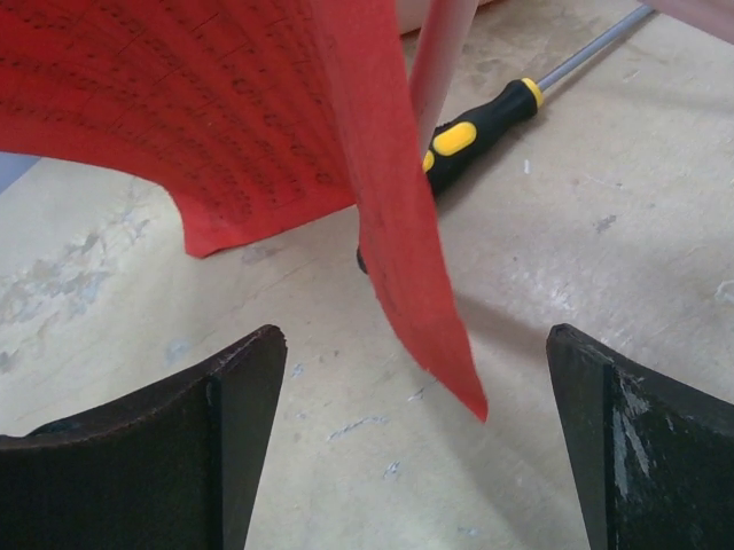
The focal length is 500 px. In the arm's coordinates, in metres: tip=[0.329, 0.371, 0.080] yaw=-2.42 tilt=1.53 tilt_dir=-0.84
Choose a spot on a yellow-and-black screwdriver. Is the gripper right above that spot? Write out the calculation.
Yellow-and-black screwdriver: pixel (467, 136)
Where the gripper would land: (474, 409)
Offset right in the picture ≈ 0.014 m
Offset up in the picture ≈ 0.125 m
Picture right, in the arm's axes = (cos(yaw), sin(yaw)) = (cos(-2.42), sin(-2.42)) = (-0.751, -0.661)
Picture up, in the arm's axes = (-sin(yaw), cos(yaw)) = (0.661, -0.751)
Move = offset right · picture right + offset up · picture up = 0.014 · (-0.751, -0.661) + 0.125 · (0.661, -0.751) = (0.072, -0.103) m
Target = tip + move = (0.329, 0.371) + (0.072, -0.103) = (0.401, 0.268) m
Length of the move = √(0.072² + (-0.103)²) = 0.126 m
Lined up (within 0.02 m)? 0.126 ≥ 0.02, so no
